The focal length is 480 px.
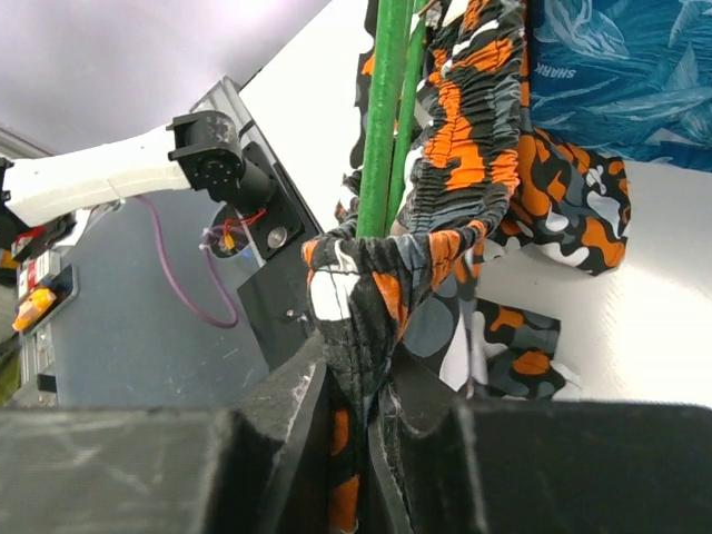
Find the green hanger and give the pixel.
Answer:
[385,111]

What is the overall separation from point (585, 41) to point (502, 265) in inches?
8.29

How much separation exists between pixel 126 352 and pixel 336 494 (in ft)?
2.374

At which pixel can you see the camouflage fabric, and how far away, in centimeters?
(368, 300), 8.9 centimeters

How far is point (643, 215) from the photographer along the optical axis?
414mm

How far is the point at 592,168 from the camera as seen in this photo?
420 millimetres

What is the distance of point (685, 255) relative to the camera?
0.387 m

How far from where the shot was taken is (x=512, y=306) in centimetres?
44.5

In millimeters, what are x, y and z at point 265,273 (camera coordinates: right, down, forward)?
(-117, 8, 624)

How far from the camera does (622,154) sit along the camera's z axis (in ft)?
1.423

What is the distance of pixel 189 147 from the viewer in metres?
0.540

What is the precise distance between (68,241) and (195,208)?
353mm

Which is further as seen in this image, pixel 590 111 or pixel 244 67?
pixel 244 67

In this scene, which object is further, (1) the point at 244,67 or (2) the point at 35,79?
(1) the point at 244,67

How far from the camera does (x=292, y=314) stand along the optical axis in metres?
0.576

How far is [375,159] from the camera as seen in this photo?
102mm

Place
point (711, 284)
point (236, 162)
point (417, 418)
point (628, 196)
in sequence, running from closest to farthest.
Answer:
1. point (417, 418)
2. point (711, 284)
3. point (628, 196)
4. point (236, 162)

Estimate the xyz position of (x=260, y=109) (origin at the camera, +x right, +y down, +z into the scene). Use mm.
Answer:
(-150, -248, 757)

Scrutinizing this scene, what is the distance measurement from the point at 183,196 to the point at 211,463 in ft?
2.641
